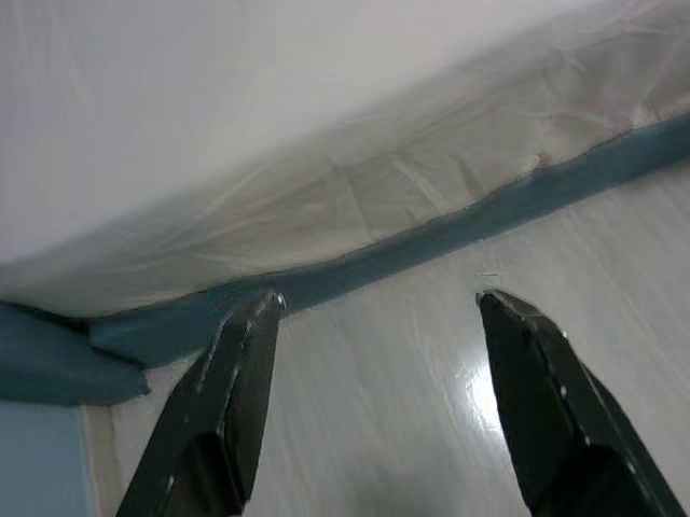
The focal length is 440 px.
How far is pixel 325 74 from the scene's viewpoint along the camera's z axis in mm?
479

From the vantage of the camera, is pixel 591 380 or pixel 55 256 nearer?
pixel 591 380

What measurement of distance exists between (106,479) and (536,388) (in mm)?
860

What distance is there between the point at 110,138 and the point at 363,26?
0.320m

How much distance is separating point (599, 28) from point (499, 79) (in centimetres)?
11.4

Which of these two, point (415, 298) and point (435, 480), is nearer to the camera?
point (435, 480)

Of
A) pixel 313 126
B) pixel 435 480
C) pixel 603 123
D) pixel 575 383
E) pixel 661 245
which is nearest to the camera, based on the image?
pixel 575 383

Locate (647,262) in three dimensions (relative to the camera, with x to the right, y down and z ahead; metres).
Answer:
(0.530, 0.009, 0.799)

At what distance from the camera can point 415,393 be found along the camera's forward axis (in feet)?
2.461

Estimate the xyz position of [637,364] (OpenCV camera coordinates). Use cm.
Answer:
(46.6, 17.6, 72.6)

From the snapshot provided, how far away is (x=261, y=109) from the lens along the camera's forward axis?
48.0cm

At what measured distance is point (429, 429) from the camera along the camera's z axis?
0.726 metres

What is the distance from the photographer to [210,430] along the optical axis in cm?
6.6

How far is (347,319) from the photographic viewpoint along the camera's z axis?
31.96 inches

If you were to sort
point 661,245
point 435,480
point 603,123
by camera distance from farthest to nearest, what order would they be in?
point 661,245
point 435,480
point 603,123

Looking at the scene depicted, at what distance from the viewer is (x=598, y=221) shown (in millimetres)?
841

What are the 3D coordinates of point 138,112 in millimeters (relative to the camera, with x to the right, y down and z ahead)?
(-254, -172, 523)

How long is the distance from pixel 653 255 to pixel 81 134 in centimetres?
92.4

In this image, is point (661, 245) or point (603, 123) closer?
point (603, 123)

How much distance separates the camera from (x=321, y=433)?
0.743 meters

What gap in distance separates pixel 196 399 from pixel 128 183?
1.565ft

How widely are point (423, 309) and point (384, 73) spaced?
456mm

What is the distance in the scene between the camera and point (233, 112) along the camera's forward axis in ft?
1.600
